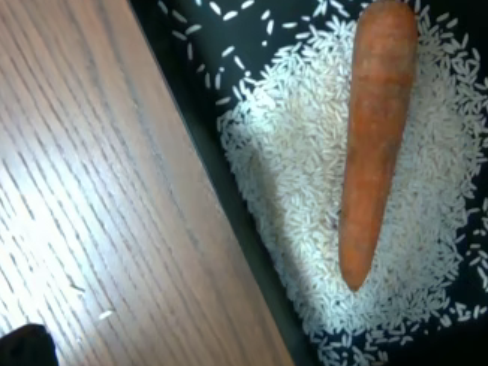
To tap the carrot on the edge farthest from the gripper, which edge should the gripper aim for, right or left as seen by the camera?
Right
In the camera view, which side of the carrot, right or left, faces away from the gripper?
Right
